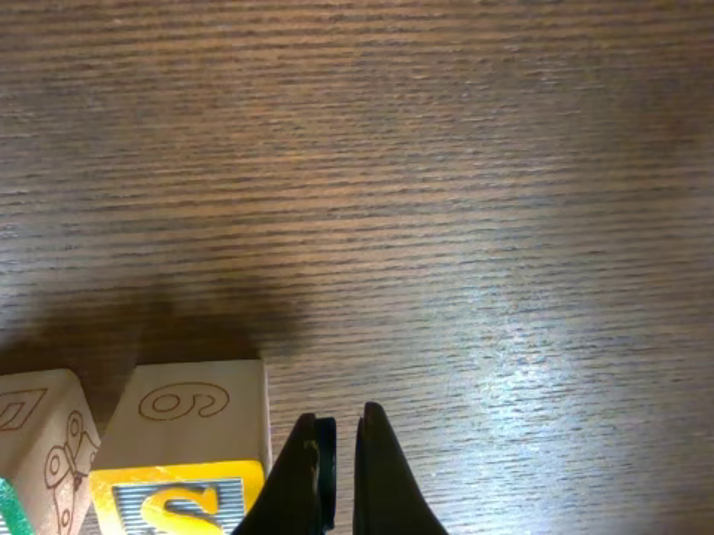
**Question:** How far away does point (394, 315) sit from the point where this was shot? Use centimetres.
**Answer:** 11.1

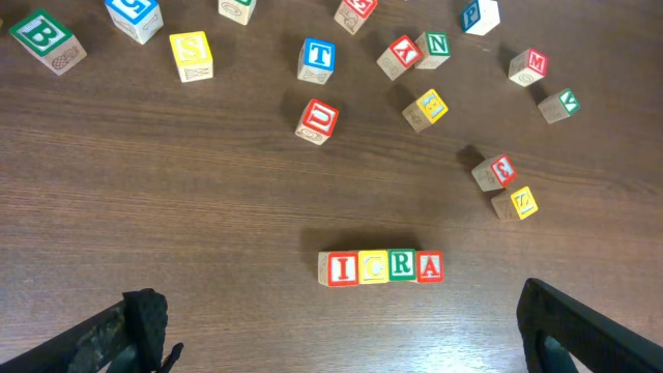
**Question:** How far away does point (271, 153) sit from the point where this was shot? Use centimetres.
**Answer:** 33.1

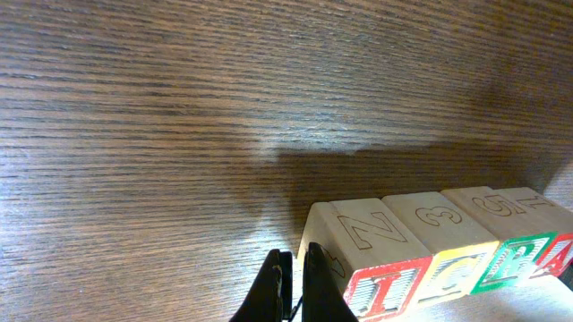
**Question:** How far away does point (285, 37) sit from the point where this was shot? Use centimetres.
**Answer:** 7.3

